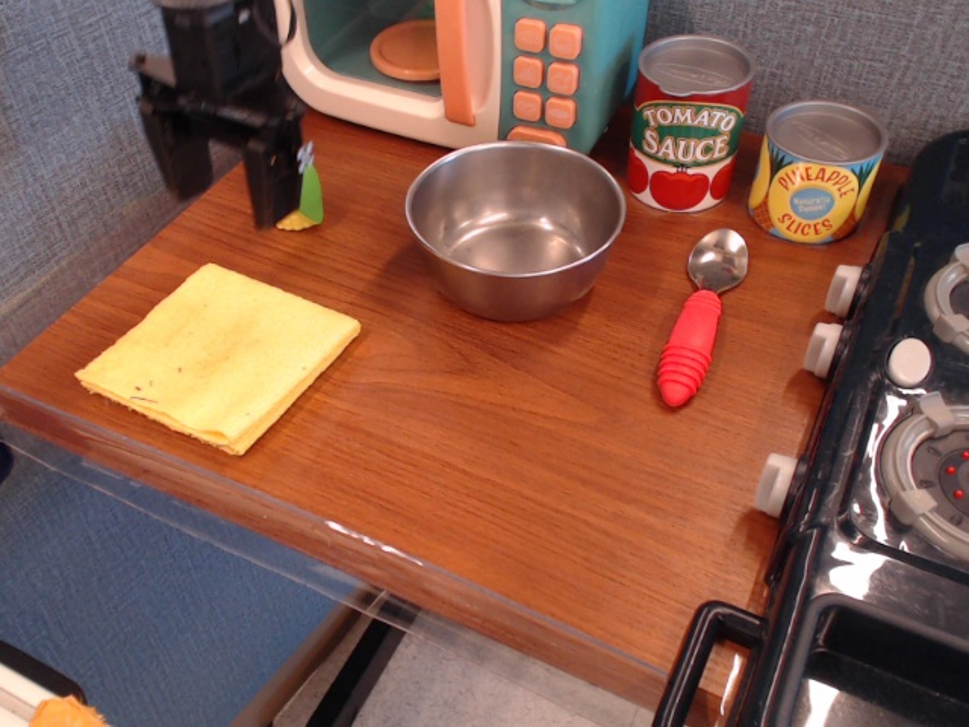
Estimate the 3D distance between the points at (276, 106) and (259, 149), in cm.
2.1
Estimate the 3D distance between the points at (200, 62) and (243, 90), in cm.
2.3
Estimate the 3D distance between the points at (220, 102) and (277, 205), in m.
0.057
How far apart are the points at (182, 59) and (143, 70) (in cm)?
3.6
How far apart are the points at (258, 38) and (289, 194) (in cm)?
7.5
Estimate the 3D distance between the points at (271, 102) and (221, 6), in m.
0.045
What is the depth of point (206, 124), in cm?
44.3
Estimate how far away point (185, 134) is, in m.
0.464
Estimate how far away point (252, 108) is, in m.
0.415
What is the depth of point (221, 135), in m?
0.442
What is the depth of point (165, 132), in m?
0.452
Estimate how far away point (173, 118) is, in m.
0.453
